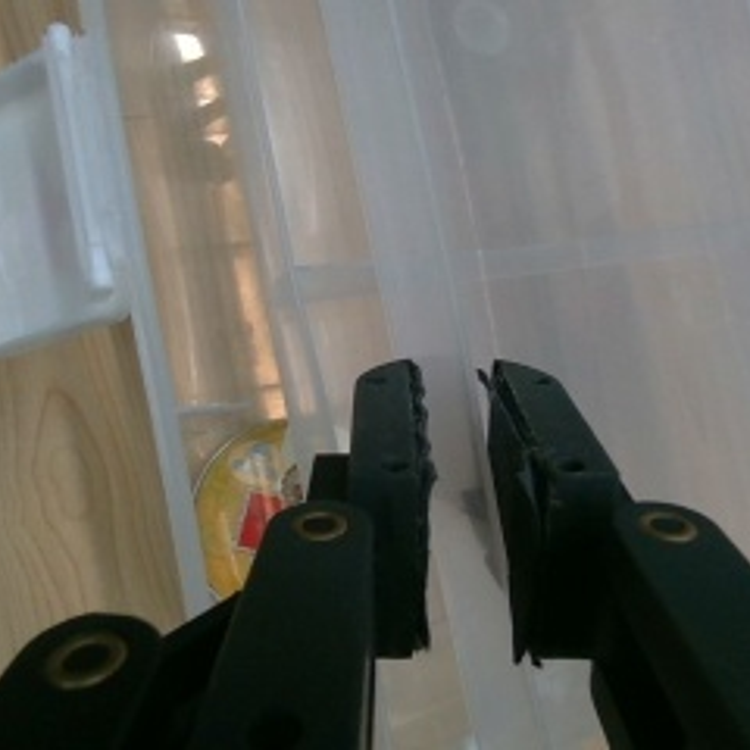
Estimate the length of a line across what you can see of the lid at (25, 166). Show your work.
Actual span ≈ 6.9 cm
Opposite edges: (11, 67), (50, 339)
Apparent span = √((50 - 11)² + (339 - 67)²) = 275 px
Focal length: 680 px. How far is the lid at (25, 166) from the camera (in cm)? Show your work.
Distance from the camera = focal length · actual span / apparent span = 680 · 6.9 / 275 = 17.1 cm
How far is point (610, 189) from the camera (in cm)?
20.1
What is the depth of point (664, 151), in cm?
20.7
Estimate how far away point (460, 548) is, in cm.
12.0
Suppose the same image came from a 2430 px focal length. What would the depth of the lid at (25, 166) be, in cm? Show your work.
Distance from the camera = focal length · actual span / apparent span = 2430 · 6.9 / 275 = 61.0 cm
